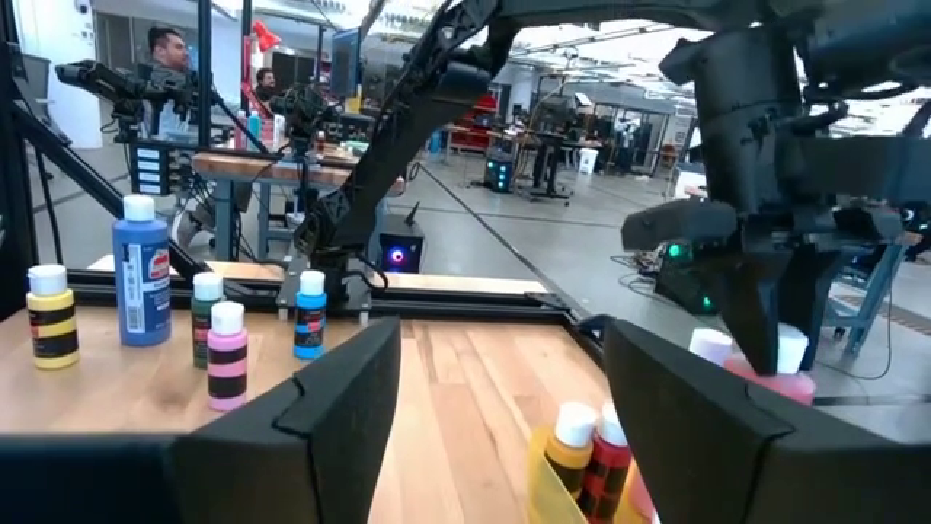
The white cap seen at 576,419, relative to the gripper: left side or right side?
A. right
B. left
A. right
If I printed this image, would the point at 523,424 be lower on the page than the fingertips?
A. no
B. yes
B. yes
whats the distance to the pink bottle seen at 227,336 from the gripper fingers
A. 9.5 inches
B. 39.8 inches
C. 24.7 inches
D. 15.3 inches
D. 15.3 inches
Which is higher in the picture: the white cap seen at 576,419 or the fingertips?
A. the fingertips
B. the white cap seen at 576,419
A. the fingertips
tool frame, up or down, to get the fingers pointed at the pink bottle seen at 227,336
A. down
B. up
A. down
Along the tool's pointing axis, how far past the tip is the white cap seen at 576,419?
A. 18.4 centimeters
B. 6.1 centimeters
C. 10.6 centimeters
A. 18.4 centimeters
